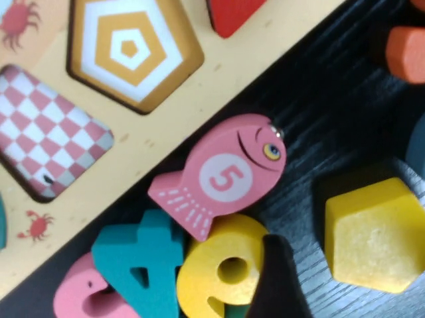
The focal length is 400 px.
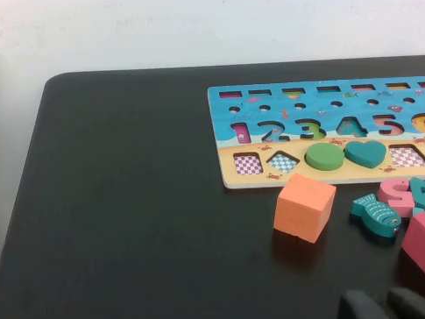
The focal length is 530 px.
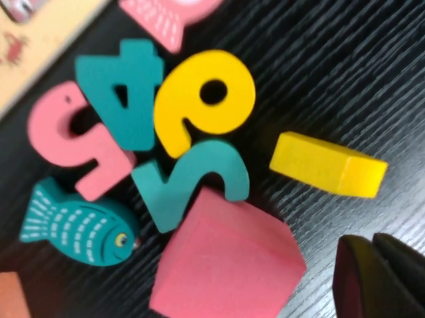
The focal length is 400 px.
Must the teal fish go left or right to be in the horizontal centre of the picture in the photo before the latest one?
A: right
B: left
B: left
